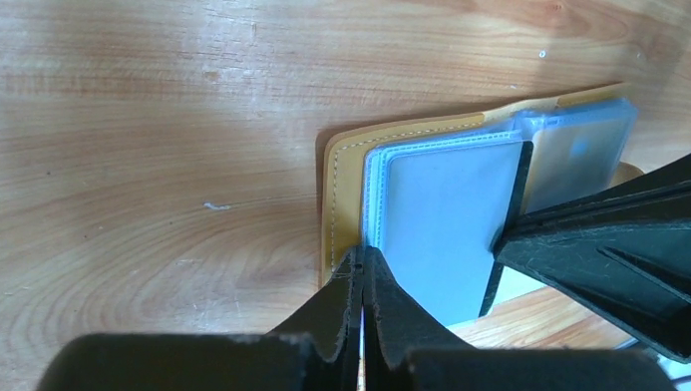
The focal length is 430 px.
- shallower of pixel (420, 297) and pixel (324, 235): Pixel (324, 235).
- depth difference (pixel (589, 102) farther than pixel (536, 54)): 2.7 centimeters.
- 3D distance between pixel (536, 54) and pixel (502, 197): 5.4 centimeters.
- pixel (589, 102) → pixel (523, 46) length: 5.4 centimeters.
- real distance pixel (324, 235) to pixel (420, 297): 5.5 centimeters.
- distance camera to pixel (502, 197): 16.1 centimeters.
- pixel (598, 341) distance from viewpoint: 36.6 centimeters.
